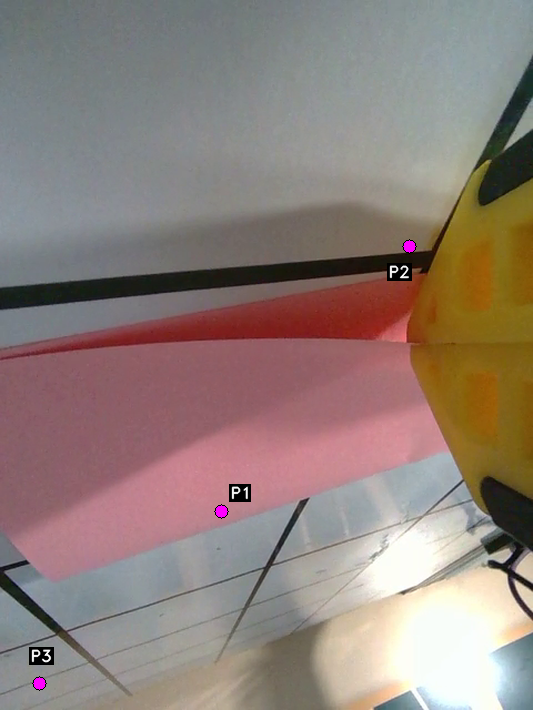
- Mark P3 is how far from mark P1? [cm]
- Around 23.4 cm, point to point.
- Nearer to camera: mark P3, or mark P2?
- Going with mark P2.
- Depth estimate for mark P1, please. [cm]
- It's about 14.4 cm away.
